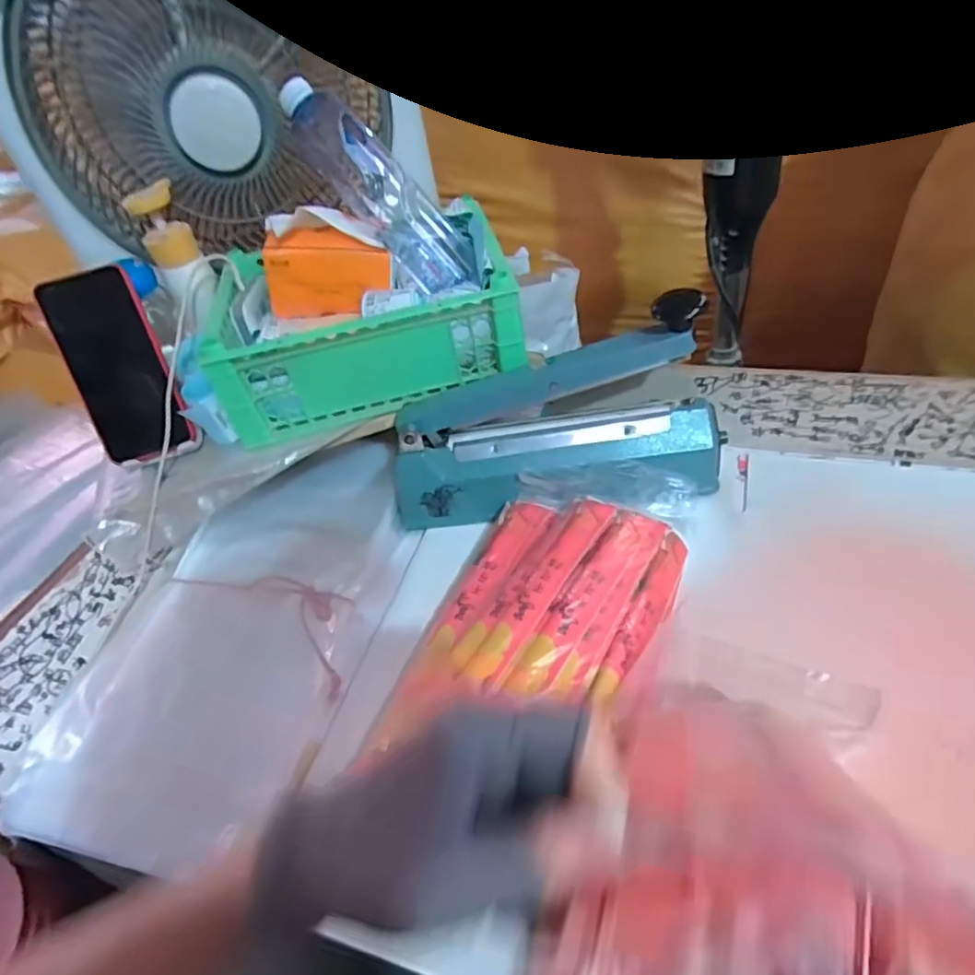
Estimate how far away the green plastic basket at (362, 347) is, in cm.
62.7
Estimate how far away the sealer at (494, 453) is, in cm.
58.4
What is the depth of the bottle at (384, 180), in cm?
59.7
